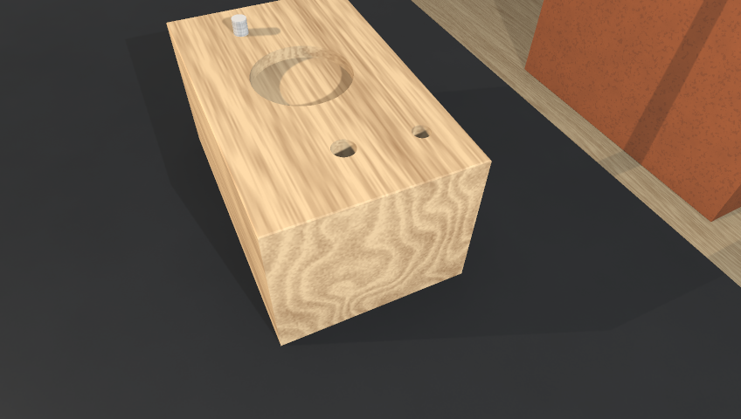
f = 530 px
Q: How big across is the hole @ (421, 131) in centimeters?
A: 0.8
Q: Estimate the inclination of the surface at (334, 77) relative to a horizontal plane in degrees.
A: 0
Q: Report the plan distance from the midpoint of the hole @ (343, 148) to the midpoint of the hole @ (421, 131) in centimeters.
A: 3.1
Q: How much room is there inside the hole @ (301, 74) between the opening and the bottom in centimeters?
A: 0.6
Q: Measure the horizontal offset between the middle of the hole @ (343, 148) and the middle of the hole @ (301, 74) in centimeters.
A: 5.1
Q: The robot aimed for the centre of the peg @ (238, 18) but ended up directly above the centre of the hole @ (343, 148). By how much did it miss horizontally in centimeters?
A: 9.4
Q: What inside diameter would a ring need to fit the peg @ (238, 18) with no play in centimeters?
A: 0.7
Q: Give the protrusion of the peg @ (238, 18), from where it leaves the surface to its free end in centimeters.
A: 0.8
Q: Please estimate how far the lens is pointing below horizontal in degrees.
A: 49
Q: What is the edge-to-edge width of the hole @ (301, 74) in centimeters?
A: 4.5
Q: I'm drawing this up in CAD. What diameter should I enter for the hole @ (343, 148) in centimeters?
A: 1.0
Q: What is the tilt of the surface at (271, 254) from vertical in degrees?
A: 0
